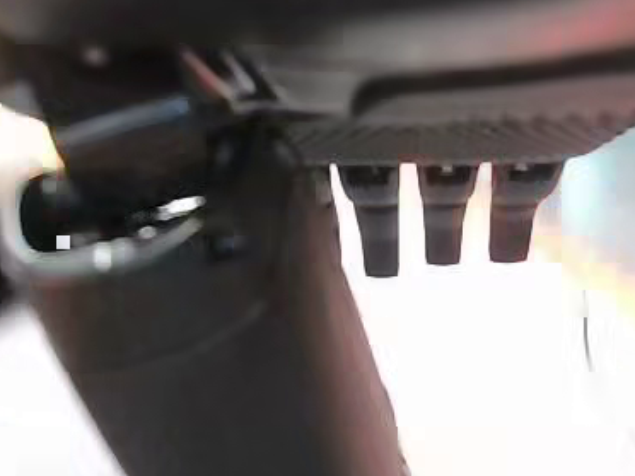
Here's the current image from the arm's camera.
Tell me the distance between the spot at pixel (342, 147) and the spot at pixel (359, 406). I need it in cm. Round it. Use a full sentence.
Taking depth into account, the spot at pixel (342, 147) and the spot at pixel (359, 406) are 3 cm apart.
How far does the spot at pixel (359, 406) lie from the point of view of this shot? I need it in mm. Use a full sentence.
The spot at pixel (359, 406) appears at a camera distance of 66 mm.
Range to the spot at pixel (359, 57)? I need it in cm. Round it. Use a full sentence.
The z-distance from the camera to the spot at pixel (359, 57) is 5 cm.
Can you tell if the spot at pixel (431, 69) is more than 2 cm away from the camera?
Yes.
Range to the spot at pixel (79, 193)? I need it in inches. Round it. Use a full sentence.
In camera coordinates, the spot at pixel (79, 193) has a depth of 2 in.
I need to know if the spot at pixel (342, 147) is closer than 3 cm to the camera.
No.
